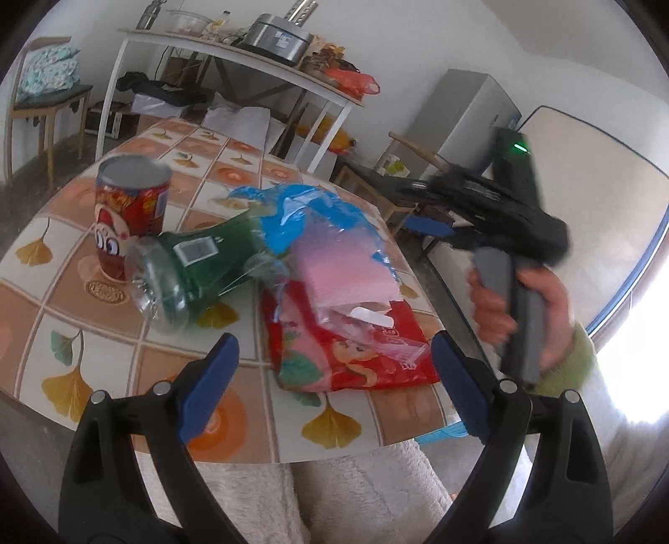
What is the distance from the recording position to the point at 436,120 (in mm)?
1909

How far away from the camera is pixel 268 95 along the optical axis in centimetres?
157.8

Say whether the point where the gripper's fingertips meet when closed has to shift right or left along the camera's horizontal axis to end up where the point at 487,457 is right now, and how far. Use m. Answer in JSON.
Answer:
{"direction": "right", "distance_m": 0.041}

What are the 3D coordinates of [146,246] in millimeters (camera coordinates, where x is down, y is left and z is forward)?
(-14, 123, 134)

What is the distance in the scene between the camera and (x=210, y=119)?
3.649 feet

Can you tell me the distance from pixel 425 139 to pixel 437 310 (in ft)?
4.930

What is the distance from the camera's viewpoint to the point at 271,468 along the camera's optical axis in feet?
0.494

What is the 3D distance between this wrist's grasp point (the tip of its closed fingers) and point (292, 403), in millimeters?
99

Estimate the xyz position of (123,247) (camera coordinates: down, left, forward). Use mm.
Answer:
(-15, 164, 148)

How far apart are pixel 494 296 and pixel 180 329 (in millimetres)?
239

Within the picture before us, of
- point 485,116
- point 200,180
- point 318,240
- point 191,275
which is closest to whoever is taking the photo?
point 191,275

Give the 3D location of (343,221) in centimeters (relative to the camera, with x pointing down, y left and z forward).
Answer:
(-4.1, -0.6, 22.5)

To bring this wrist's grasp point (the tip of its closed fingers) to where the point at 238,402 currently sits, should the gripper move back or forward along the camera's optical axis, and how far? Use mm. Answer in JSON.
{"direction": "forward", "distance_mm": 32}

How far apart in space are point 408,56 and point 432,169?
121.5 cm

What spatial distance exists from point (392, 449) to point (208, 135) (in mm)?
723

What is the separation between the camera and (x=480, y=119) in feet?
5.427

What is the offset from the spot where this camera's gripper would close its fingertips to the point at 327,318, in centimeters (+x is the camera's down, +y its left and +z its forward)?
(1.5, 0.8, 11.5)

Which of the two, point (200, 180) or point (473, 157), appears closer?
point (200, 180)

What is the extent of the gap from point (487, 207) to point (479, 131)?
2.242 meters

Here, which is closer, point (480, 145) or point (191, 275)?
point (191, 275)

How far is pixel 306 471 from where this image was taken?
17.7cm

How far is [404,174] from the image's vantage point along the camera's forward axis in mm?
2005

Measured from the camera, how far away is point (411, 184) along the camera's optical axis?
19.2 cm

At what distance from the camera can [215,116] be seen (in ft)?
3.700

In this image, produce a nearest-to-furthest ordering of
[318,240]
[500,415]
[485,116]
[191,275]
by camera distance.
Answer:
[500,415], [191,275], [318,240], [485,116]

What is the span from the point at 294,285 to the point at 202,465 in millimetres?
206

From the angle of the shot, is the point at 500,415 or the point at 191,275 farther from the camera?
the point at 191,275
